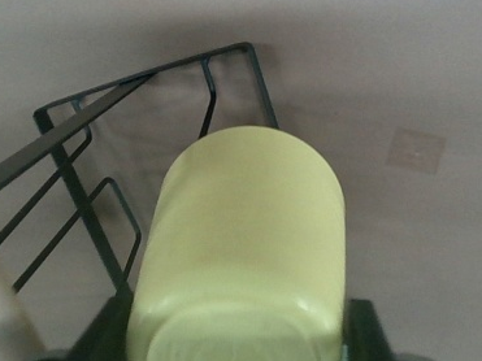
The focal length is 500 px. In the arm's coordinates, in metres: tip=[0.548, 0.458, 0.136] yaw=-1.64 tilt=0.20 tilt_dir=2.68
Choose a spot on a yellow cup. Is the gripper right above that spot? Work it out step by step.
Yellow cup: at (235, 340)
Going straight down, the gripper lands at: (244, 321)
Gap right in the image ~ 0.003 m
Gap up in the image ~ 0.019 m, after correcting for the viewing angle (in raw pixels, the point is below the landing spot)
Image right, in the arm's axes = (cos(yaw), sin(yaw)) = (cos(-1.64), sin(-1.64)) = (-0.069, -0.998)
Image up, in the arm's axes = (-sin(yaw), cos(yaw)) = (0.998, -0.069)
Move = gap right * image right + gap up * image up = 0.003 * (-0.069, -0.998) + 0.019 * (0.998, -0.069) = (0.019, -0.004) m
Goal = tip + move = (0.548, 0.458) + (0.019, -0.004) = (0.567, 0.454) m
Length of the move = sqrt(0.019**2 + (-0.004)**2) = 0.019 m
Lined up (within 0.02 m)? 0.019 < 0.02, so yes
